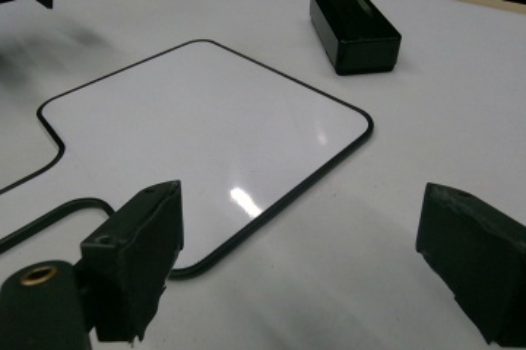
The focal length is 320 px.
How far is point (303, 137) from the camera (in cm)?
19.6
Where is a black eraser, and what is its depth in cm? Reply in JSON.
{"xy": [360, 37], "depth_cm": 23.9}
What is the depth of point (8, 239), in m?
0.159
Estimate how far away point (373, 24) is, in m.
0.253
